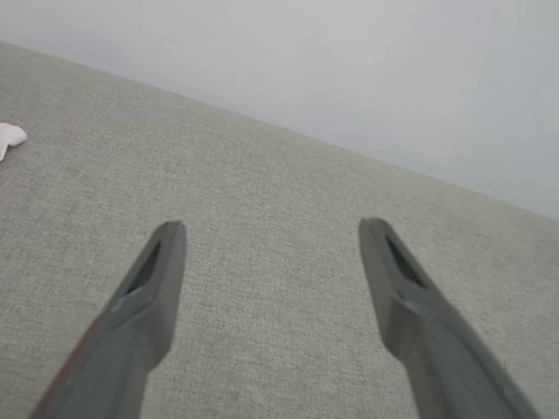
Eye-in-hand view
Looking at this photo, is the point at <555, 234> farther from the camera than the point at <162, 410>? Yes.
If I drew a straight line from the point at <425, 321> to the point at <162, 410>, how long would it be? 16.1 centimeters.
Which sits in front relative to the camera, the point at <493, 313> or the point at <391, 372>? The point at <391, 372>.
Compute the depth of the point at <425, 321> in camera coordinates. 7.8 centimeters.
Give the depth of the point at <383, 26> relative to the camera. 49.8 centimeters.
